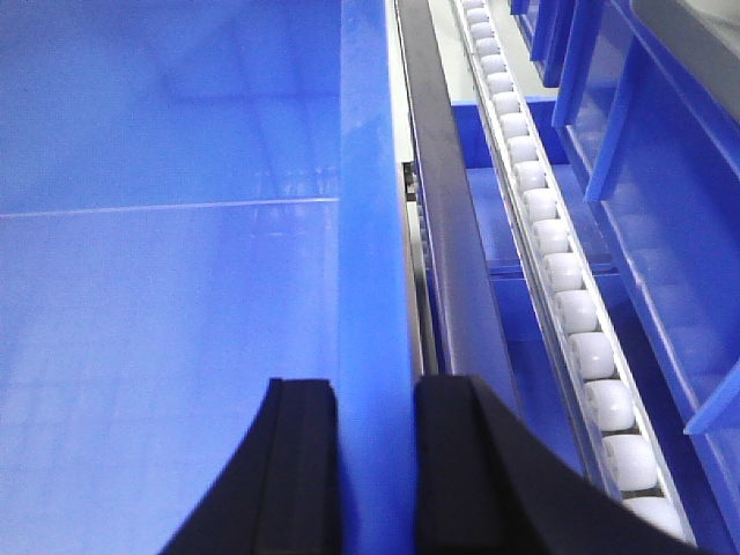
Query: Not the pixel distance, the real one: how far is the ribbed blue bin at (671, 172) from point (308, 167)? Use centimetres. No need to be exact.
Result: Approximately 21 cm.
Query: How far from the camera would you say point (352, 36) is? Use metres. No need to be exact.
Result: Somewhere near 0.21 m.
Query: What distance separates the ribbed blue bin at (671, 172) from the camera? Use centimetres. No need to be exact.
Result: 34 cm or so.
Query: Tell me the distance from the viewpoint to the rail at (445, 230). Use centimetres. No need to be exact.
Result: 34 cm from the camera.
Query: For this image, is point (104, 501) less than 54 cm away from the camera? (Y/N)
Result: Y.
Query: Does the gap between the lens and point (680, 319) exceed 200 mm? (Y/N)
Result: Y.
